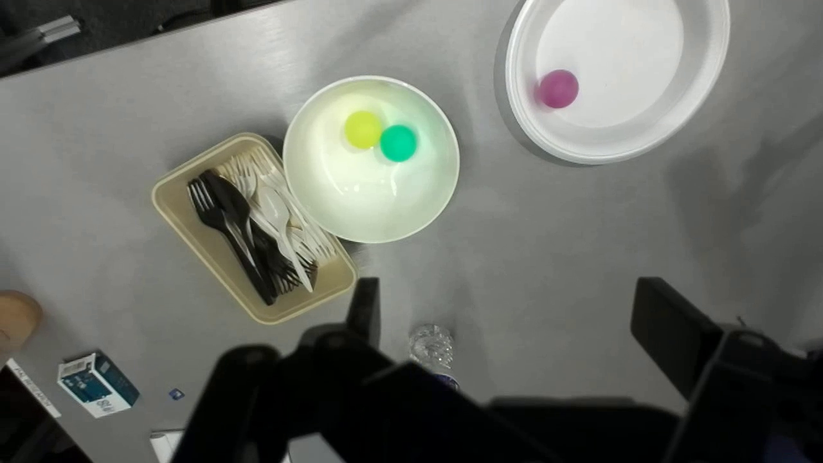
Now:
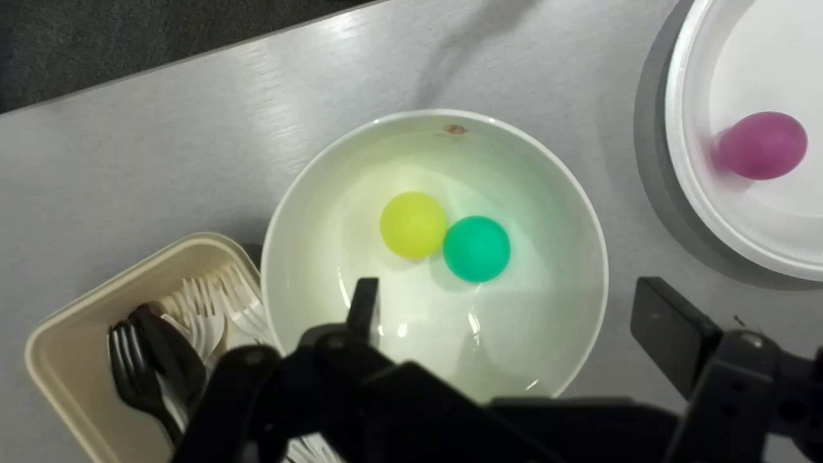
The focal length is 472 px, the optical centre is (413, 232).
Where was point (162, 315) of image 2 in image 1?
[219, 175]
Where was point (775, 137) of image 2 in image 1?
[559, 86]
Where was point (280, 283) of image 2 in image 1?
[292, 162]
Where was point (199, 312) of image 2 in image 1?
[240, 174]
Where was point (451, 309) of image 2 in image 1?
[383, 176]
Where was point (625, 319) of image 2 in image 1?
[484, 181]
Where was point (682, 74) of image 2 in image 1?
[517, 45]
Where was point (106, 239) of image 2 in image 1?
[178, 130]
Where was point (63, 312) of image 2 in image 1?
[171, 175]
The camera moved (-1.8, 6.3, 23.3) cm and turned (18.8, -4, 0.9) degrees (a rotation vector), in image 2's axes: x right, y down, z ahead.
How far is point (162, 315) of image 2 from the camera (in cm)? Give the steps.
Same point in image 1: (219, 175)
Lens distortion: small
With the camera's turn undone = (219, 175) rotated by (-18.8, 4, -0.9) degrees = (254, 334)
Shift in x = 254 − 162 = 92 px
Pixels from centre = 254 − 413 = -159 px
Depth = (focal length × move right − pixels from centre × move ahead) / shift = (472 × (-1.8) − (-159) × 23.3) / 92 = (-849.6 − (-3704.7)) / 92 = 2855.1 / 92 = 31.0 cm
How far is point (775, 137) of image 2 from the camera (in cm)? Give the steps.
Same point in image 1: (559, 86)
Lens distortion: small
With the camera's turn undone = (559, 86) rotated by (-18.8, 4, -0.9) degrees = (587, 241)
Shift in x = 587 − 775 = -188 px
Pixels from centre = 587 − 413 = 174 px
Depth = (focal length × move right − pixels from centre × move ahead) / shift = (472 × (-1.8) − 174 × 23.3) / (-188) = (-849.6 − 4054.2) / (-188) = -4903.8 / (-188) = 26.1 cm
